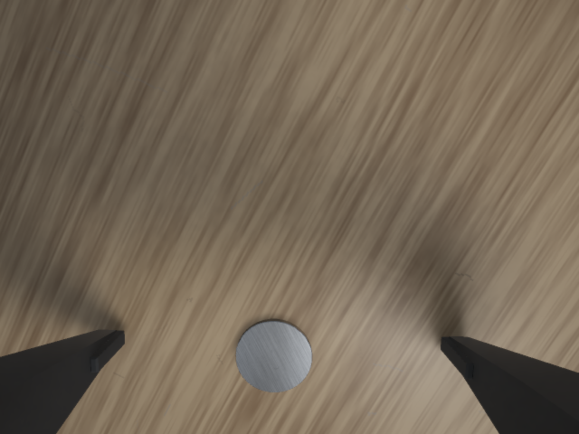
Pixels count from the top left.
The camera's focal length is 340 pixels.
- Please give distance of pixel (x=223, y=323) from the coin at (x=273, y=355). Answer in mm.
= 19
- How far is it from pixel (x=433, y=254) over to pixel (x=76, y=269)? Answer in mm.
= 113
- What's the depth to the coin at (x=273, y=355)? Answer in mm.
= 111
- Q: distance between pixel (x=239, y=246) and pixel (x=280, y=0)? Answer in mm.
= 72
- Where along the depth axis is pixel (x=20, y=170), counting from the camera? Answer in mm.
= 105
